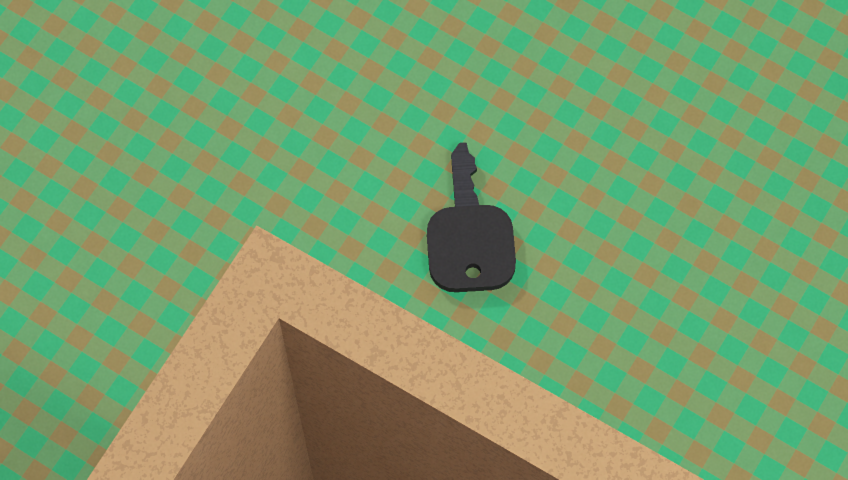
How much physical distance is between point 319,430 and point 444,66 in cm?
22.2

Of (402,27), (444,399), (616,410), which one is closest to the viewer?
(444,399)

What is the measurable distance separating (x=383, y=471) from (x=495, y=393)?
5.7cm

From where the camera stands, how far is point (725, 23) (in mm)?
508

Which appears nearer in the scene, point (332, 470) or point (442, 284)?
point (332, 470)

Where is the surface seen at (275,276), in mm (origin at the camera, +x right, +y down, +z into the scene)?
(-20, 5, 249)

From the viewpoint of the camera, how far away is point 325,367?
25.6 cm

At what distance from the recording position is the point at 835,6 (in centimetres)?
51.0

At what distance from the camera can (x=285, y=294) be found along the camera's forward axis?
248 mm

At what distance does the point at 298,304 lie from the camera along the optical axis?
24.7 centimetres

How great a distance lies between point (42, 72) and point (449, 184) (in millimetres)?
113

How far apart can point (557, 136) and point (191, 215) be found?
9.8 cm

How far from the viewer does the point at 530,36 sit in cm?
50.6

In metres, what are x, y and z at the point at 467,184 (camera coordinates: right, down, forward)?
(0.011, -0.014, 0.488)

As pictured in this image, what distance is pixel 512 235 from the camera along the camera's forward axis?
0.483 metres

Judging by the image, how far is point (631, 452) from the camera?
0.790 ft

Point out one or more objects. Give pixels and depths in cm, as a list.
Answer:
- key (469, 236): 48.3 cm

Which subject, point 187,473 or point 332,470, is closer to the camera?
point 187,473
